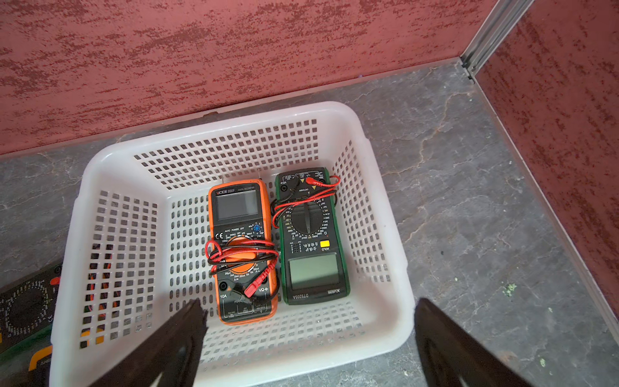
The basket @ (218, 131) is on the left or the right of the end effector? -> My answer: left.
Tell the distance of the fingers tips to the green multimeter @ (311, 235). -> Something like 20.1 cm.
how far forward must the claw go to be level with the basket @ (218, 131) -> 21.8 cm more.
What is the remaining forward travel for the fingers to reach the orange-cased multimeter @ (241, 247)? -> Approx. 15.6 cm.
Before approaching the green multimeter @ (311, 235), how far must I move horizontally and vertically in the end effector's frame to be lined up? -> The alignment correction needed for the green multimeter @ (311, 235) in the tool frame is 0.7 cm to the right and 9.6 cm down.
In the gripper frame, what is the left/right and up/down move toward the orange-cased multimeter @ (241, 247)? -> The sideways and vertical offset from the gripper's axis to the orange-cased multimeter @ (241, 247) is 8.4 cm to the left and 9.9 cm down.
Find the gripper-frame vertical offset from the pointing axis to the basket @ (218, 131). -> Should be 2.6 cm up.
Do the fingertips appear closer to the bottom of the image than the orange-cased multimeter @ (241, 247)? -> Yes.
